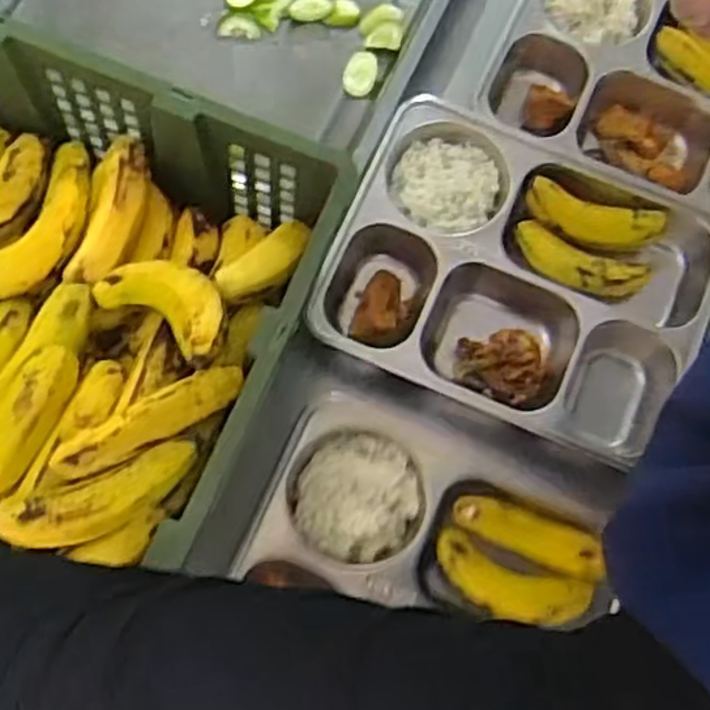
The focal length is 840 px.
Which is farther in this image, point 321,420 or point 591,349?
point 591,349

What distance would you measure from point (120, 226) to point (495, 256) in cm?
28.0

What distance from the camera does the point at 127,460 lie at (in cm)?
44.2

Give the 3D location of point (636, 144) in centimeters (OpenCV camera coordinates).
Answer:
(23.9, -17.9, 71.2)

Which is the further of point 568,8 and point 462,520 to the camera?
point 568,8

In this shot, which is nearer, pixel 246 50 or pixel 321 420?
pixel 321 420

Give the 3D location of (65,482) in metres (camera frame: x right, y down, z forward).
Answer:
(-0.157, 0.069, 0.454)

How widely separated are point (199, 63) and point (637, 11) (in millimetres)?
382

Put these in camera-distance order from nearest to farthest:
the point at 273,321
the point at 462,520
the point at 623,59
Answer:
the point at 273,321, the point at 462,520, the point at 623,59

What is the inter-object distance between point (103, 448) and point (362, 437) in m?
0.208

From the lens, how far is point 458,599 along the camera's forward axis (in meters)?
0.595

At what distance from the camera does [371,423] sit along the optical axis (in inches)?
23.40

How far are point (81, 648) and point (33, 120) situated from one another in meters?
0.435

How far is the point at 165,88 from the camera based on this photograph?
0.520 metres

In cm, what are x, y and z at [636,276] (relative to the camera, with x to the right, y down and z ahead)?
(21.6, -6.1, 64.5)

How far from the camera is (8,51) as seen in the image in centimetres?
53.0

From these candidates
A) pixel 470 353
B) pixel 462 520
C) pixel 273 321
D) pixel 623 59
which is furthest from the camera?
pixel 623 59

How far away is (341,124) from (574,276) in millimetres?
232

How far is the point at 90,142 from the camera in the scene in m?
0.602

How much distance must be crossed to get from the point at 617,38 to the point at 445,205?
9.27 inches

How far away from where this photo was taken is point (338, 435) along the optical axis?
601mm

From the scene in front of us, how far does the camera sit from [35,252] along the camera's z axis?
53.2cm

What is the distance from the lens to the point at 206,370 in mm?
467
